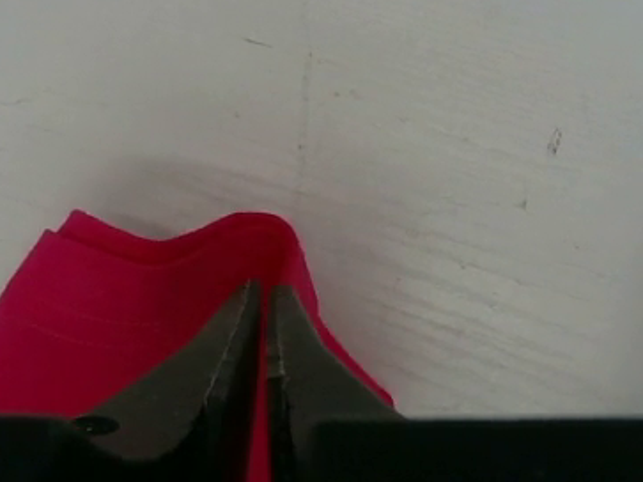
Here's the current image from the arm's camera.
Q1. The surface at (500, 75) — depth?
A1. roughly 19.6 centimeters

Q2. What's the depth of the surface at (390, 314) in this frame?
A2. roughly 19.4 centimeters

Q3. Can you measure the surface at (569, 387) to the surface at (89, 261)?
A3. roughly 13.3 centimeters

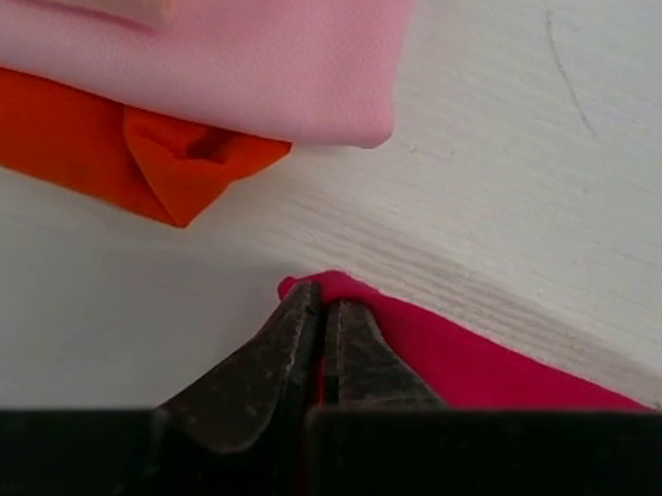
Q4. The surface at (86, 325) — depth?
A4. roughly 17.8 centimeters

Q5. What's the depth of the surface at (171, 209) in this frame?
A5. roughly 16.3 centimeters

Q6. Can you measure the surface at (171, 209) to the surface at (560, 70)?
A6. roughly 12.0 centimeters

